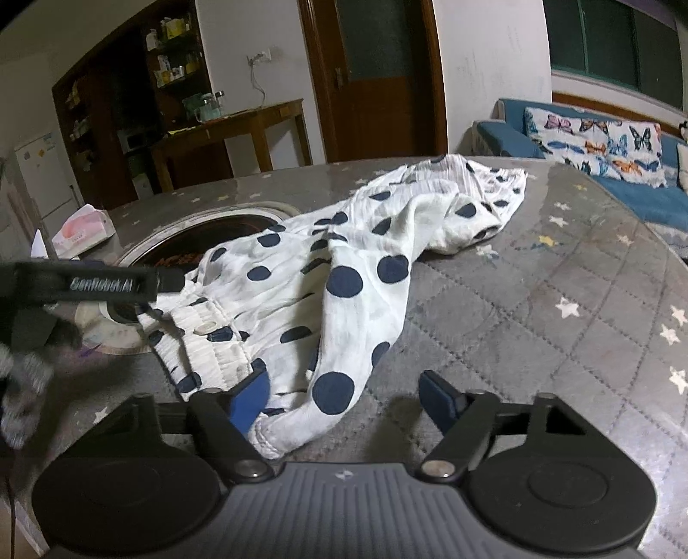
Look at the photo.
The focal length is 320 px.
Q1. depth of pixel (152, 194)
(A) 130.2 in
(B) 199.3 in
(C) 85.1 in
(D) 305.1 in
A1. A

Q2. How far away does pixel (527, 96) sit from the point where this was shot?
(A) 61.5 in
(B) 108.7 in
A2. A

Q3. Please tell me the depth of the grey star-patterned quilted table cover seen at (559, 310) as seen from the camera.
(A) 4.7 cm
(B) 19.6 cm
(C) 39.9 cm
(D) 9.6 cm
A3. B

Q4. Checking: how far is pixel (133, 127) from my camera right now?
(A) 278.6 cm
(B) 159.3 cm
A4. A

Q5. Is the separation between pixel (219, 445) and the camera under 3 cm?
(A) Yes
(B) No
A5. B

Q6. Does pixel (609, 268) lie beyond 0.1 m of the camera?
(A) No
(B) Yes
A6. B

